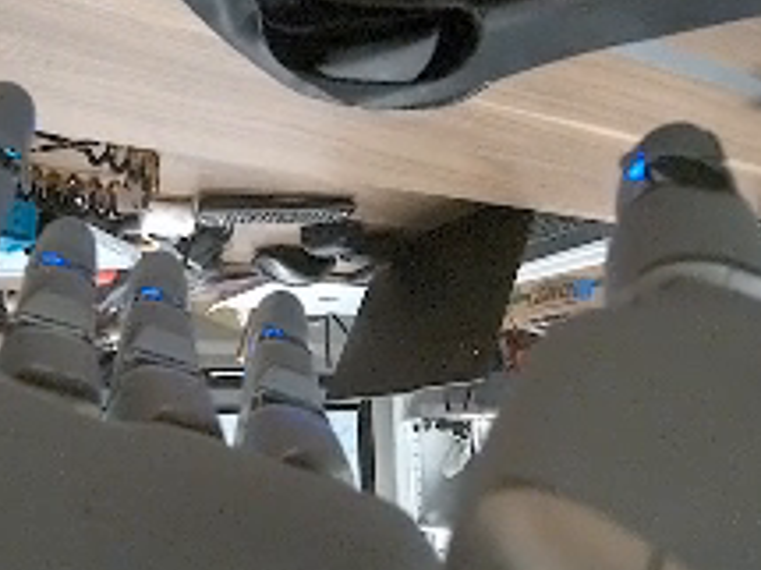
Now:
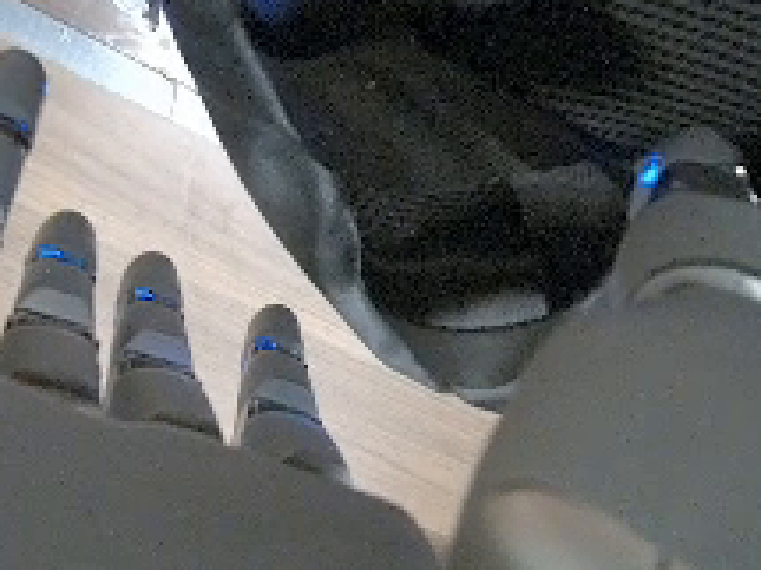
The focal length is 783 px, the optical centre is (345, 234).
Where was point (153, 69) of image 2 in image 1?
out of view
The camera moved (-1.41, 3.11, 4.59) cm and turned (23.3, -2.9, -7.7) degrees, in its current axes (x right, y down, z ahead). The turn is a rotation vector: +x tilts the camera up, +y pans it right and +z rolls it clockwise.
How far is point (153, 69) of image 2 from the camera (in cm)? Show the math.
In image 1: out of view, so can't triangulate
Depth ≈ 27.6 cm
